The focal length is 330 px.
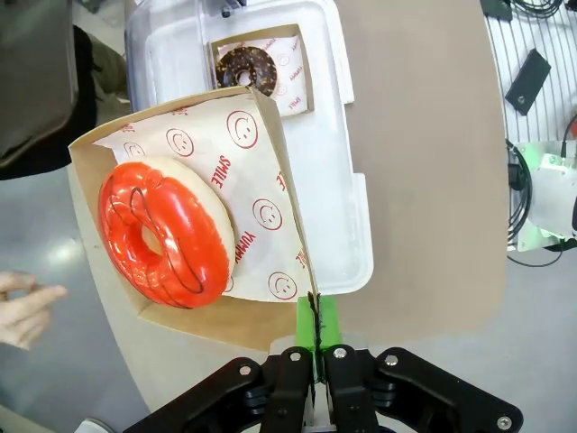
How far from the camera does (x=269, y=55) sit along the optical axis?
417mm

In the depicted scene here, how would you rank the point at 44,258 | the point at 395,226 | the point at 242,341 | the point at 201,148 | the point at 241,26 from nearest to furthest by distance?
the point at 201,148 < the point at 242,341 < the point at 241,26 < the point at 395,226 < the point at 44,258

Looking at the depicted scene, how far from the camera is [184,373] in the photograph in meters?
1.72

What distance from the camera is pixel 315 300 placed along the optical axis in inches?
6.14

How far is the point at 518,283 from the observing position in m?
1.00

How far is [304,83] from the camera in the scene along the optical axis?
43.7 centimetres

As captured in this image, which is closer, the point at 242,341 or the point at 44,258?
the point at 242,341

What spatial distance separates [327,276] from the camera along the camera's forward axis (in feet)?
1.66

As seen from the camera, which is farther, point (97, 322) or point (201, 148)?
point (97, 322)

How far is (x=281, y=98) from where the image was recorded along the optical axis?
0.45 meters

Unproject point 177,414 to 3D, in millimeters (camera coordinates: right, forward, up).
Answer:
(-33, 82, -58)

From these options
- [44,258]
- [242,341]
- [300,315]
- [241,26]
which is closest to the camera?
[300,315]

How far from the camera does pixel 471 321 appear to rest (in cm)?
51.7

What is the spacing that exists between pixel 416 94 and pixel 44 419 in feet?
13.35

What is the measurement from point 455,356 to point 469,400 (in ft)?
4.59

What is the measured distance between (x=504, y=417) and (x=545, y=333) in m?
1.63

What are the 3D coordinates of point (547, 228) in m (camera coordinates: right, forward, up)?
(0.529, 0.517, -0.016)

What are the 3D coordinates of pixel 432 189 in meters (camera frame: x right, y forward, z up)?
(0.221, 0.466, 0.047)

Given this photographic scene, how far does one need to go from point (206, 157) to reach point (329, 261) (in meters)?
0.36

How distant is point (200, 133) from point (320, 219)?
1.120 ft

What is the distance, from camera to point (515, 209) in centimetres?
56.6

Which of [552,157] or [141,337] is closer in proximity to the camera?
[552,157]

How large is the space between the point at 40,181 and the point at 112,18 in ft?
3.35
